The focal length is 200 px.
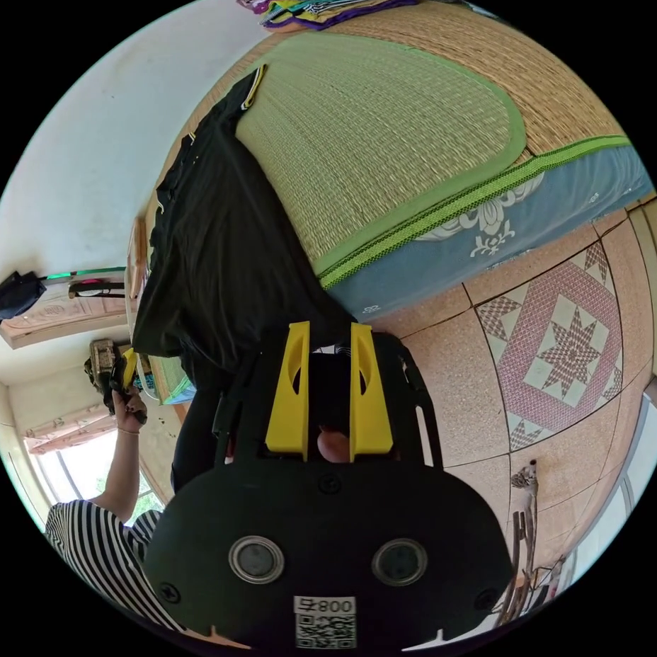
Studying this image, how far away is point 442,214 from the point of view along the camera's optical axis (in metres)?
0.114

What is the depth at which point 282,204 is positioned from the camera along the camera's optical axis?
7.47 inches

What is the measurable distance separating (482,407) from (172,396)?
1.133m

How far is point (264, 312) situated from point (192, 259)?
0.852ft

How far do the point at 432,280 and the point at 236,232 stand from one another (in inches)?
9.83

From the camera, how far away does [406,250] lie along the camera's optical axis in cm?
14.0

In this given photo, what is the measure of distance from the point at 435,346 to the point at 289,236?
1.909 ft

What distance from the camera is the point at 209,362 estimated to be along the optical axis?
0.933 feet

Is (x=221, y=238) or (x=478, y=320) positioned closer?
(x=221, y=238)

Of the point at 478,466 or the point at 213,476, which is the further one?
the point at 478,466

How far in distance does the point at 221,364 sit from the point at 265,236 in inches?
7.34

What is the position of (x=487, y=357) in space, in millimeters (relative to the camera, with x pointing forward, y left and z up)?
(494, -493, -90)

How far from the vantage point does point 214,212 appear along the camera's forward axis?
0.894ft

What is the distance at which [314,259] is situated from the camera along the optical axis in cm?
17.1

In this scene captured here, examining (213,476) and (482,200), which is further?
(482,200)

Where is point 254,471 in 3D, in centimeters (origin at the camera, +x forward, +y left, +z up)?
(4.5, 2.1, -4.1)

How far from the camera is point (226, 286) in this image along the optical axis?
0.818ft

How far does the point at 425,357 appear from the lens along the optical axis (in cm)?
61.3

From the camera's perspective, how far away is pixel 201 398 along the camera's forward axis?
0.942 ft

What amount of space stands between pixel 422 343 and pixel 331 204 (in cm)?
57.4

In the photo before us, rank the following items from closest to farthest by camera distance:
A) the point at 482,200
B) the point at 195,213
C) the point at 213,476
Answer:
the point at 213,476 < the point at 482,200 < the point at 195,213

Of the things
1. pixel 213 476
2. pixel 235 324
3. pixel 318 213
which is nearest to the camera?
pixel 213 476

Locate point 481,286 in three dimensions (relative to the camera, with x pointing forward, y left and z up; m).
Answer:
(0.481, -0.458, 0.127)
